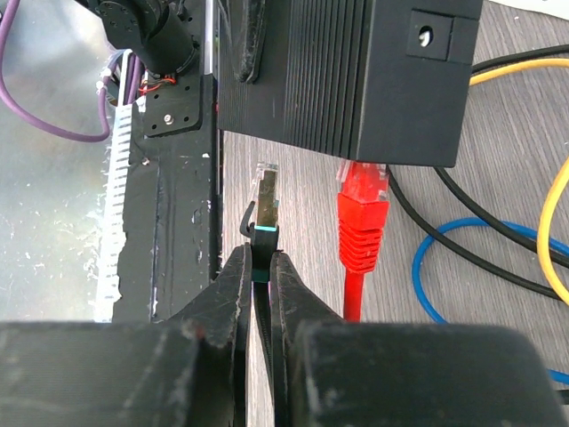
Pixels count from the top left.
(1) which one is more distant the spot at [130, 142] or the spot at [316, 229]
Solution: spot at [130, 142]
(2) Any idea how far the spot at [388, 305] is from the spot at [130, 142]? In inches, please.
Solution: 12.9
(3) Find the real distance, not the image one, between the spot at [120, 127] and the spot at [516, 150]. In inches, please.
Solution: 16.0
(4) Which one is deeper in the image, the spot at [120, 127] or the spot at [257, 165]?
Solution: spot at [120, 127]
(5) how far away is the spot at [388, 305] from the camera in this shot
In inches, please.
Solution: 12.0
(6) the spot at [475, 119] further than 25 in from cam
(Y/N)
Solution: N
